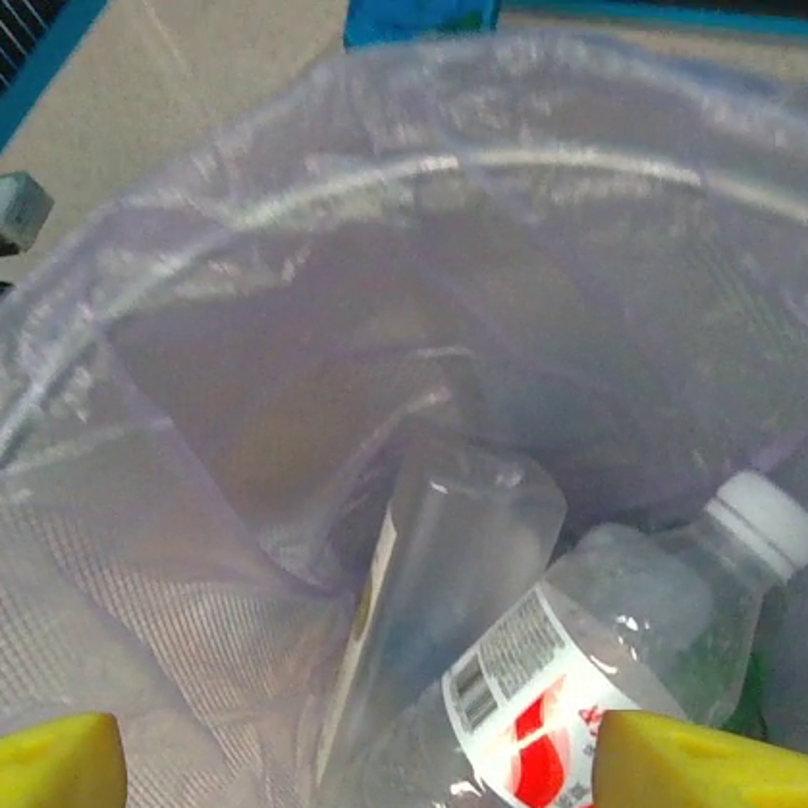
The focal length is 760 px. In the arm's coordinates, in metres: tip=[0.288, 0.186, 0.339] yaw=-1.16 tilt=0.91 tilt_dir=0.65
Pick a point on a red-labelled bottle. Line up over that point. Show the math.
Red-labelled bottle: at (575, 714)
Where the gripper would land: (503, 779)
Offset right in the picture ≈ 0.024 m
Offset up in the picture ≈ 0.017 m
Picture right, in the arm's axes = (cos(yaw), sin(yaw)) = (cos(-1.16), sin(-1.16)) = (0.399, -0.917)
Picture up, in the arm's axes = (-sin(yaw), cos(yaw)) = (0.917, 0.399)
Move = offset right × picture right + offset up × picture up = 0.024 × (0.399, -0.917) + 0.017 × (0.917, 0.399) = (0.025, -0.015) m
Target = tip + move = (0.288, 0.186) + (0.025, -0.015) = (0.313, 0.171) m
Length of the move = √(0.025² + (-0.015)²) = 0.029 m
Already lined up (within 0.02 m)? 0.029 ≥ 0.02, so no
